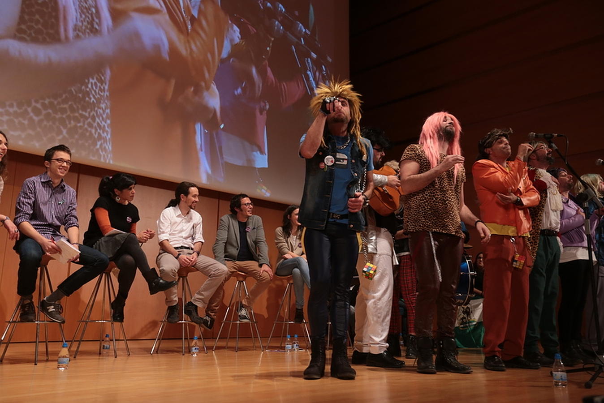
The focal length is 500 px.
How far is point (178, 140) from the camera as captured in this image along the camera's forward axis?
5383 millimetres

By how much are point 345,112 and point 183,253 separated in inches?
101

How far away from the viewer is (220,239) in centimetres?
521

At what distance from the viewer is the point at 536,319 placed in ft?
11.2

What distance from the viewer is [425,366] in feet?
8.74

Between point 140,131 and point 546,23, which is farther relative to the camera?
point 546,23

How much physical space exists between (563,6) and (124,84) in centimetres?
518

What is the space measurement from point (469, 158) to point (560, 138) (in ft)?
3.99

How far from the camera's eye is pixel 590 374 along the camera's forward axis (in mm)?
2799

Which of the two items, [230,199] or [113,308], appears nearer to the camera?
[113,308]

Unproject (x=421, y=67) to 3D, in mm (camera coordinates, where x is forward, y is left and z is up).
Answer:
(7516, -1804, 2020)

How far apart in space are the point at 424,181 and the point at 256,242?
290cm

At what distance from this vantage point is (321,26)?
7141mm

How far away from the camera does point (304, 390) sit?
1.98 m

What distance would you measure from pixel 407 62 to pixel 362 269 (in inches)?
214

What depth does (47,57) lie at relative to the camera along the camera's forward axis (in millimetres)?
4406

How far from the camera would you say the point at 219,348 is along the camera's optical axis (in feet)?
15.6

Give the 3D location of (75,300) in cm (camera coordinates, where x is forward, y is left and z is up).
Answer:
(504, 229, -101)

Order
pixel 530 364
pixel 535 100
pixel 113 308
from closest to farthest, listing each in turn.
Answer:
pixel 530 364, pixel 113 308, pixel 535 100

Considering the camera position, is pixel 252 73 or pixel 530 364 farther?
pixel 252 73

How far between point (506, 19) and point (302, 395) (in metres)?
6.22

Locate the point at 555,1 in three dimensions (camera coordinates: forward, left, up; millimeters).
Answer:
(6070, -3097, 2446)

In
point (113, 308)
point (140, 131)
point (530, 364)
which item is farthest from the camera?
point (140, 131)
